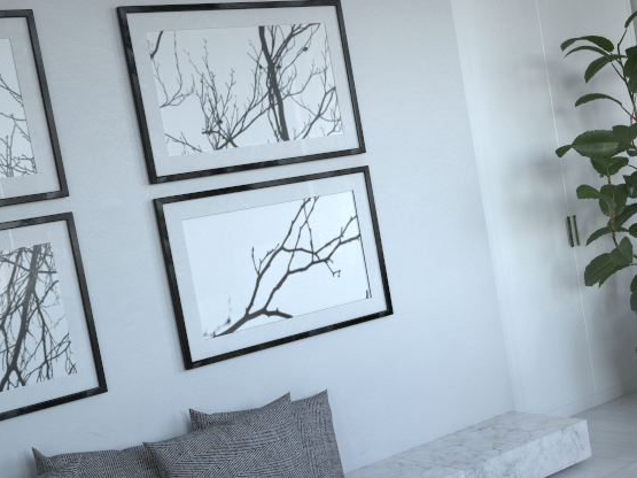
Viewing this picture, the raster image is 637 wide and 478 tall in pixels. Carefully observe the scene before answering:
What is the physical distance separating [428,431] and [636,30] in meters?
2.11

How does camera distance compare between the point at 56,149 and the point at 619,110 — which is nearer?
the point at 56,149

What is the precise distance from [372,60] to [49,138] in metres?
1.18

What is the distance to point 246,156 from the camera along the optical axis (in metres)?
3.25

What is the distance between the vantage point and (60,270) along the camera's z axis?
2918 millimetres

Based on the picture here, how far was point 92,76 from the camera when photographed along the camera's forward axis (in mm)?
3016

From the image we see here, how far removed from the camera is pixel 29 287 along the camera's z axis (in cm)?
287

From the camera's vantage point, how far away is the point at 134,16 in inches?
121

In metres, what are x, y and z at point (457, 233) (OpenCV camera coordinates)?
(0.51, -0.02, 3.72)

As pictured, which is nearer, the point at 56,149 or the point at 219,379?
the point at 56,149

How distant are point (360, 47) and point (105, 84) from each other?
3.07 feet

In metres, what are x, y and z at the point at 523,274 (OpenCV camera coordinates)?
(0.83, 0.14, 4.03)

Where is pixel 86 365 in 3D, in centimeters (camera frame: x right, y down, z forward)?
(-65, 36, 294)

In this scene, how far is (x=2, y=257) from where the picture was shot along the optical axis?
284 cm

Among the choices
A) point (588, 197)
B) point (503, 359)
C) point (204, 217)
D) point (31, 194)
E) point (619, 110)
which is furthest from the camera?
point (619, 110)

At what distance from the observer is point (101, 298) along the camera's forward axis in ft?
9.82

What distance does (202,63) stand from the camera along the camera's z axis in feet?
10.5

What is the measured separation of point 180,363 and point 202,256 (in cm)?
33

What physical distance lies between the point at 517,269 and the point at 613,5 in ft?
4.30

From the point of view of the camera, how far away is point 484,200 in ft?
12.9

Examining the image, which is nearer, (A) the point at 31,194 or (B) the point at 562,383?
(A) the point at 31,194

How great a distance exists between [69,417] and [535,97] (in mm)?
2262

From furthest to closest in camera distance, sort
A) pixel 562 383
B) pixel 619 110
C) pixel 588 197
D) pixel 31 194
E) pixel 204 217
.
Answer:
pixel 619 110 > pixel 562 383 > pixel 588 197 > pixel 204 217 > pixel 31 194
